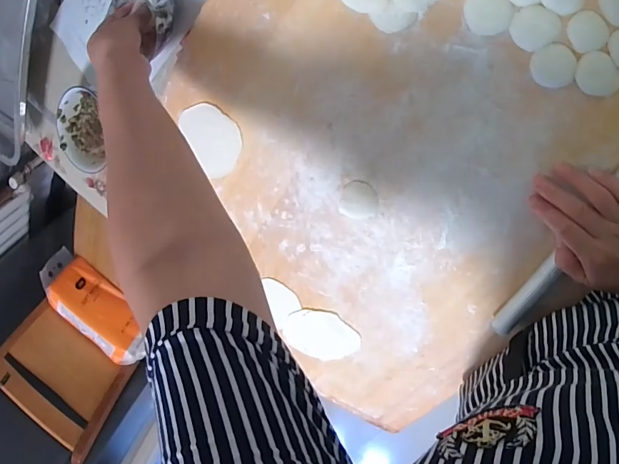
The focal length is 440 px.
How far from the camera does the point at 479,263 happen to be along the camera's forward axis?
1.455 feet

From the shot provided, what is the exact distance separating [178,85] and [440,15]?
0.287 meters

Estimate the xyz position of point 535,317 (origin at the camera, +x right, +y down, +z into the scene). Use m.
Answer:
(0.245, 0.097, 0.430)

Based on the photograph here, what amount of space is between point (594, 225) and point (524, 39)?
7.14 inches

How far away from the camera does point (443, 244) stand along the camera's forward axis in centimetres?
44.4

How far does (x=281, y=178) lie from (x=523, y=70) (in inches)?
10.60

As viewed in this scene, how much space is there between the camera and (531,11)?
30.0cm

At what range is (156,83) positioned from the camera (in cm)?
51.3

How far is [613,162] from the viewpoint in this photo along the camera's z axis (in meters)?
0.337

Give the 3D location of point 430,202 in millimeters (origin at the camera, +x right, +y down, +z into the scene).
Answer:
(120, -29, 425)

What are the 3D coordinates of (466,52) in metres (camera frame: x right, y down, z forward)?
(0.130, -0.158, 0.341)

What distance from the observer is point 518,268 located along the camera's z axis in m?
0.432

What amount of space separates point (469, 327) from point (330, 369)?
0.214 metres

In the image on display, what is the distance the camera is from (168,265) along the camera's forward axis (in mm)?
259

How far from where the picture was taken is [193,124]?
0.470 m

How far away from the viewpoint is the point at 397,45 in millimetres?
361
